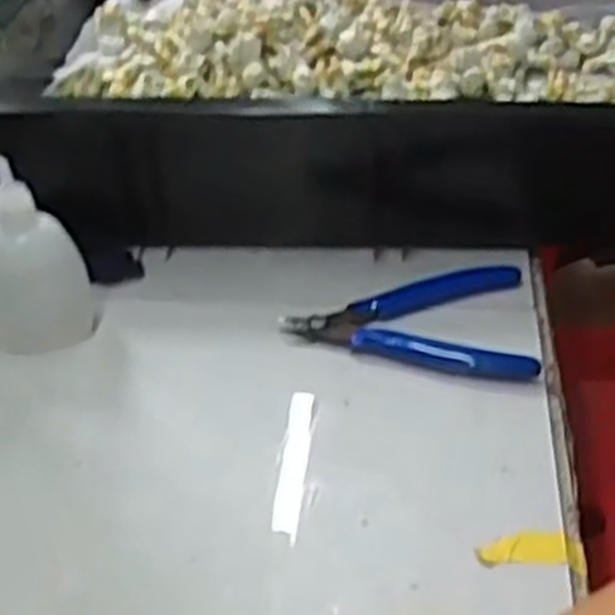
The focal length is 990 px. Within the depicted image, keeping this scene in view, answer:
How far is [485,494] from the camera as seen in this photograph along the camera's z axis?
1.326ft

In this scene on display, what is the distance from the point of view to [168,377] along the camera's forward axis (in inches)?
18.50

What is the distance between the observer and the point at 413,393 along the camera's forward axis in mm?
453

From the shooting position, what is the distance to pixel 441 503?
0.402m

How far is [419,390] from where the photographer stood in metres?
0.455

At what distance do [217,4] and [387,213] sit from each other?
7.41 inches

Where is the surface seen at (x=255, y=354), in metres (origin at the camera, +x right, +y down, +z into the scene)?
(-0.025, 0.023, 0.479)

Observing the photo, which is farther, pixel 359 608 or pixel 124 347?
pixel 124 347

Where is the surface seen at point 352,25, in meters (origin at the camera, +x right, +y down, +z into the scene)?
(0.028, -0.176, 0.619)

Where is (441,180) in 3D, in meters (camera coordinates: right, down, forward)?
(0.078, -0.073, 0.565)

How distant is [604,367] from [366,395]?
3.309 feet

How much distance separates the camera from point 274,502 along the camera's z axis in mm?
405

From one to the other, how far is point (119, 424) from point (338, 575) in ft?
0.427

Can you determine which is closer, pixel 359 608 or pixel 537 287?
pixel 359 608

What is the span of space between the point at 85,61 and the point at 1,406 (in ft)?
0.835

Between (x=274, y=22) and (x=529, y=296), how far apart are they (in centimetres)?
25.2

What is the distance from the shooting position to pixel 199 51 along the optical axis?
0.626 m

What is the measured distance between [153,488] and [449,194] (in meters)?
0.254

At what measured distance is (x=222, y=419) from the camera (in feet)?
1.461

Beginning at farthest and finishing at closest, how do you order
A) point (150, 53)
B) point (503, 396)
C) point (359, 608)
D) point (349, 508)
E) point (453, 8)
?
point (453, 8)
point (150, 53)
point (503, 396)
point (349, 508)
point (359, 608)

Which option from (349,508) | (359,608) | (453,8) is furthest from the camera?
(453,8)

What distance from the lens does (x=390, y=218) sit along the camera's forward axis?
1.924 feet

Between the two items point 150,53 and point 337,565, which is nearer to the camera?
point 337,565
